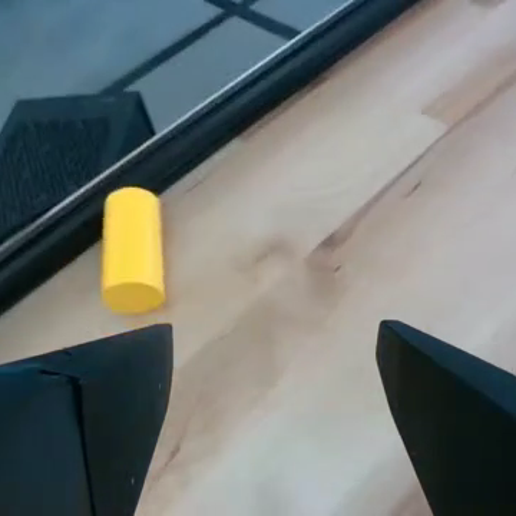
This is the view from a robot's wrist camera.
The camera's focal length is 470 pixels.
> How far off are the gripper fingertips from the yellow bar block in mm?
155 mm.
